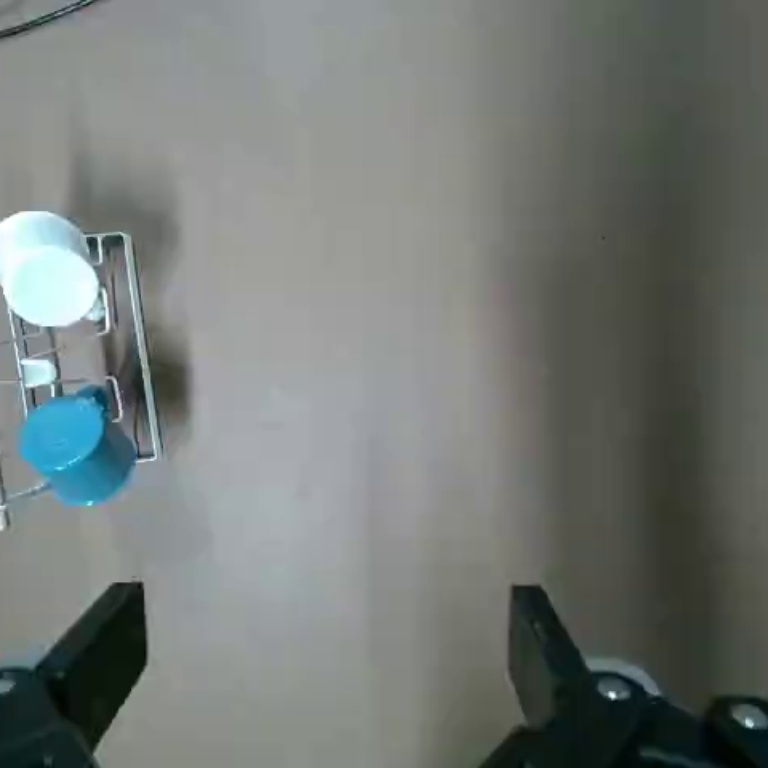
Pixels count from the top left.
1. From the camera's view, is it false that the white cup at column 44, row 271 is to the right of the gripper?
yes
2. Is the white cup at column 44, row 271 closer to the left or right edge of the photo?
left
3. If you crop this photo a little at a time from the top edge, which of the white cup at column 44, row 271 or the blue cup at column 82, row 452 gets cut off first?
the white cup
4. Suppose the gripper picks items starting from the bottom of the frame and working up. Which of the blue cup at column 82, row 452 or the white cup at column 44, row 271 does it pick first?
the blue cup
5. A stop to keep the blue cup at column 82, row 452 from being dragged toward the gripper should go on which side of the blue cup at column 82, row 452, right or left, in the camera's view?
right
